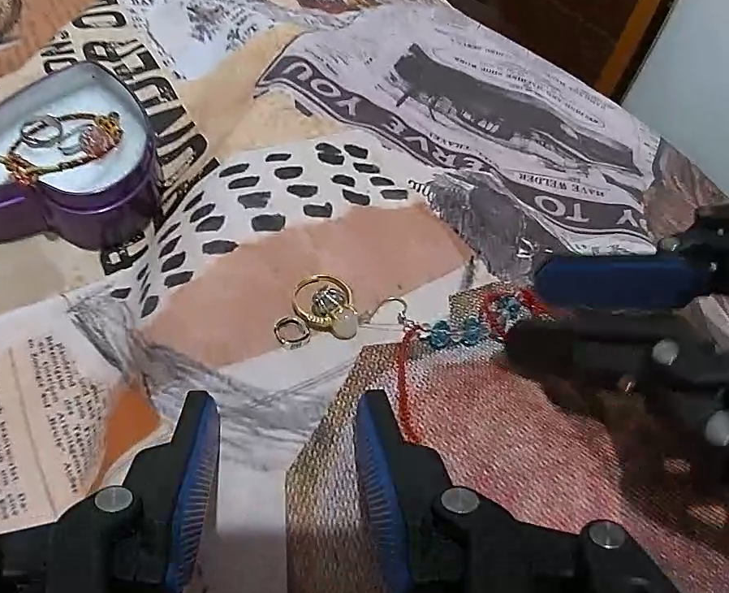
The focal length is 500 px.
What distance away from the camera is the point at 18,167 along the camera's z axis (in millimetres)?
166

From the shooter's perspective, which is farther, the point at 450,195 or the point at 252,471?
the point at 450,195

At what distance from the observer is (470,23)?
1.207ft

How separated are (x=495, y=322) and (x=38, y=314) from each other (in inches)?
6.91

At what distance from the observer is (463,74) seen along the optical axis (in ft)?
1.029

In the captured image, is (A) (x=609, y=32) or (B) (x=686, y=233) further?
(A) (x=609, y=32)

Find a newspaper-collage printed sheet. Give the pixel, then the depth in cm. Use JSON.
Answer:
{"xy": [450, 106], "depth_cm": 27.8}

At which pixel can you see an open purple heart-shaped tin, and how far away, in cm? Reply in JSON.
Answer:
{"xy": [60, 167], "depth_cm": 17.8}

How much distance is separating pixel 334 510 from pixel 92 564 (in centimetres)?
6.5

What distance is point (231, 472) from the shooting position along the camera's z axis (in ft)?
0.382

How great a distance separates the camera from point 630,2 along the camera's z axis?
4.616 ft

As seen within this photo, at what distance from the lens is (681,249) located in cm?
13.9

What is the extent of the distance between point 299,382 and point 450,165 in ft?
0.449

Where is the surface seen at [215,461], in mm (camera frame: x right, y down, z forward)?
(-34, 40, 110)

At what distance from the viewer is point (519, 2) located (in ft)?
5.916

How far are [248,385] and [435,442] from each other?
5.4cm

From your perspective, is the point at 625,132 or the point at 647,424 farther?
the point at 625,132

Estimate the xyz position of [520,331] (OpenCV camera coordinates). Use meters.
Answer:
(0.045, 0.010, 0.138)

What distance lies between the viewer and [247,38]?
26.4 cm
